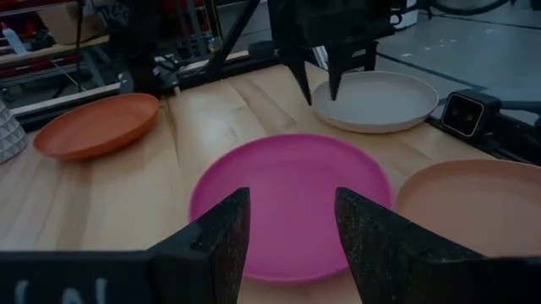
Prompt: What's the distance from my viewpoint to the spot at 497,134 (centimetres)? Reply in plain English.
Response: The spot at 497,134 appears at a camera distance of 31.8 cm.

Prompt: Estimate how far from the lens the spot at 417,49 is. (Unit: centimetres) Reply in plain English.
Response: In this image, the depth of the spot at 417,49 is roughly 297.8 cm.

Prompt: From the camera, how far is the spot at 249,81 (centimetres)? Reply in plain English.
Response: The depth of the spot at 249,81 is 61.6 cm.

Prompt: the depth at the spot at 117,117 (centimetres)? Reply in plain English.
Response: The range from the camera to the spot at 117,117 is 50.9 cm.

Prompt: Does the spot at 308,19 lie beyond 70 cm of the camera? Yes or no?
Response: No

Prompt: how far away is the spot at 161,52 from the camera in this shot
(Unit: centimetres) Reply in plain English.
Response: From where the picture was taken, the spot at 161,52 is about 61.5 cm away.

